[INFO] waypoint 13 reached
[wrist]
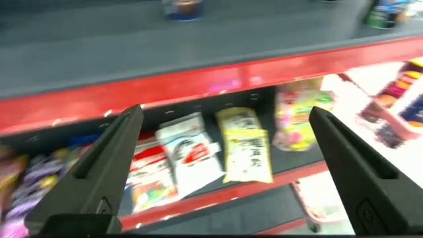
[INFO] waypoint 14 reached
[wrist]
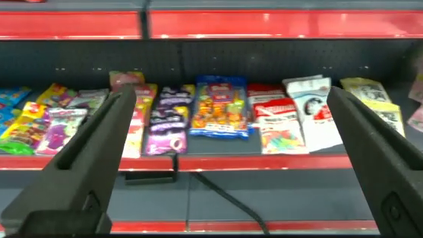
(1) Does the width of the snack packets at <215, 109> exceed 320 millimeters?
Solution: no
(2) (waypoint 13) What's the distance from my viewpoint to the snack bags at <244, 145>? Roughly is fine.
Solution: 687 millimeters
